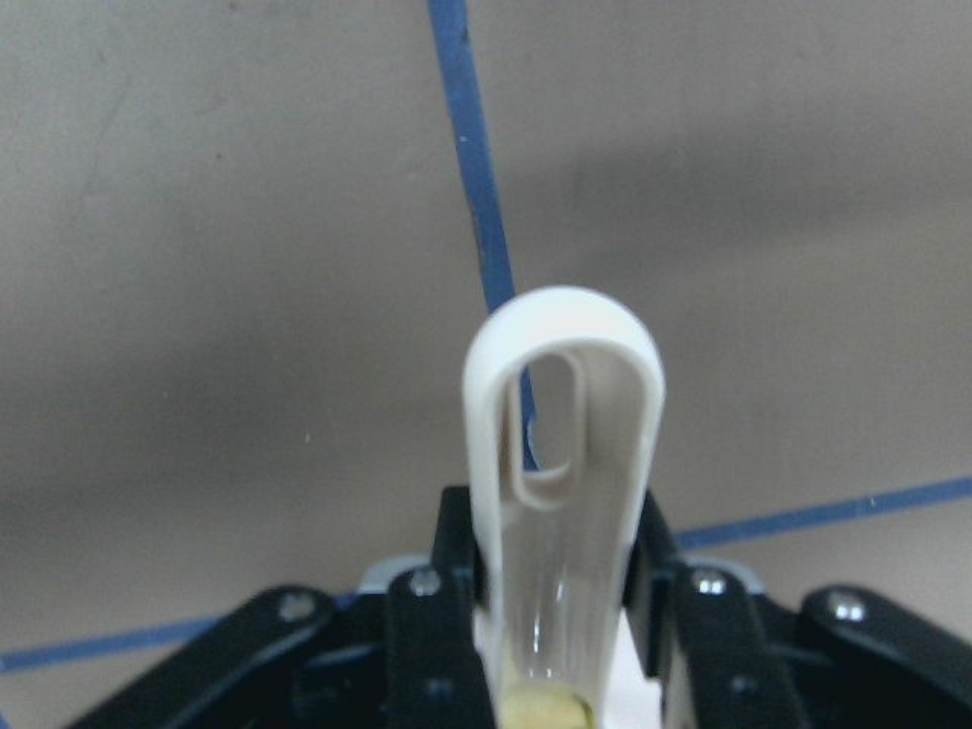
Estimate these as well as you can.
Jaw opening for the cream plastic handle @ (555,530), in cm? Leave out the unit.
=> 3.3
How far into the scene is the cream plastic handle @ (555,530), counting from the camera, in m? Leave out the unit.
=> 0.154
